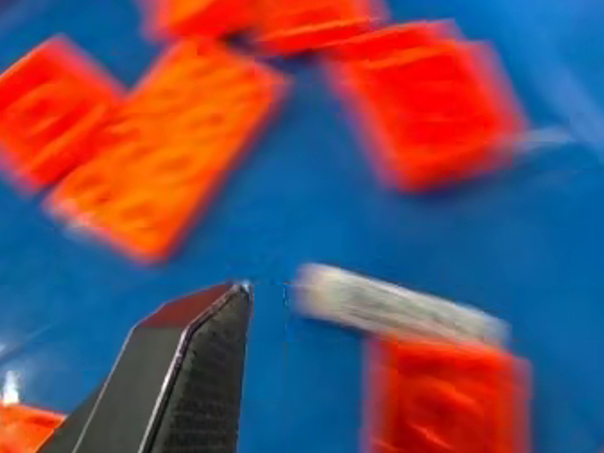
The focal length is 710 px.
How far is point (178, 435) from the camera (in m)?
0.071
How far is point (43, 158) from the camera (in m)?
0.180
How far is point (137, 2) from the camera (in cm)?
20.6
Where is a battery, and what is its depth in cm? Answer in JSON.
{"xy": [398, 307], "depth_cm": 16.8}
